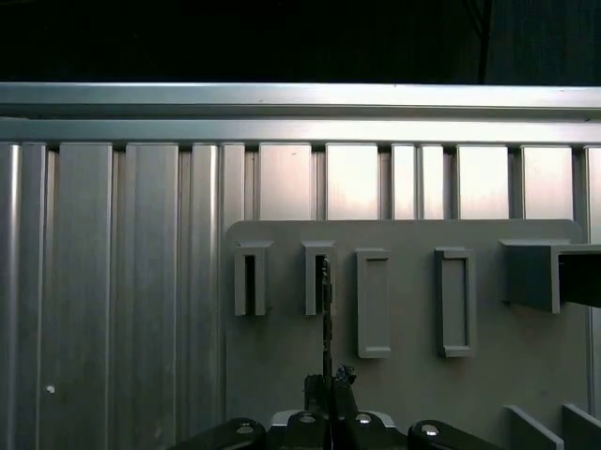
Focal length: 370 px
From the viewpoint of this photo, the spot at pixel column 300, row 289 is 21.1cm away.
The distance between the camera and the spot at pixel column 114, row 314 comes out to 21.5cm.
The camera sees the spot at pixel column 269, row 217 at a depth of 21.8cm.
The spot at pixel column 586, row 129 lies at roughly 22.4cm from the camera.
The spot at pixel column 554, row 324 has a depth from the camera of 21.4cm.
From the look of it, the spot at pixel column 62, row 427 is 21.3cm from the camera.
The spot at pixel column 307, row 202 is at a depth of 21.8cm.
The straight-line distance between the spot at pixel column 307, row 202 and the spot at pixel column 300, row 289 is 5.1cm.
